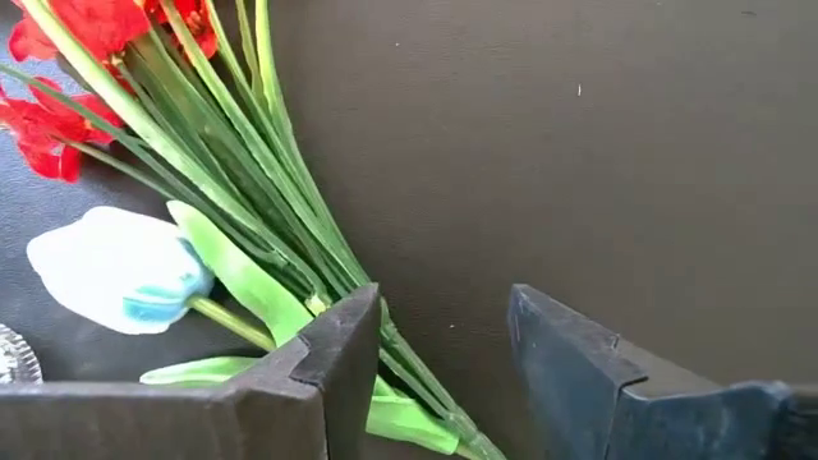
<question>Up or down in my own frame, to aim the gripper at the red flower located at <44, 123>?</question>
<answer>Move the gripper up.</answer>
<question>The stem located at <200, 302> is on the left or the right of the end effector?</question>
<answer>From what I can see, left.</answer>
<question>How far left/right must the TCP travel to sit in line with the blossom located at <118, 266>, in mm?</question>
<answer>95 mm to the left, more or less.</answer>
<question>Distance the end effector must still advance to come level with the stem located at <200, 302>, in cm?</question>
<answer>It's 1.6 cm.</answer>
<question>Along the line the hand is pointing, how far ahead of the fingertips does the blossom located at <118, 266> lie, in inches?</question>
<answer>That'd be 0.5 in.</answer>
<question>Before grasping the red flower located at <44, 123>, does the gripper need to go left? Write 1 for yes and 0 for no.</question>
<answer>1</answer>
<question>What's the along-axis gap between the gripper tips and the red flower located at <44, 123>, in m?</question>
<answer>Around 0.036 m forward.</answer>
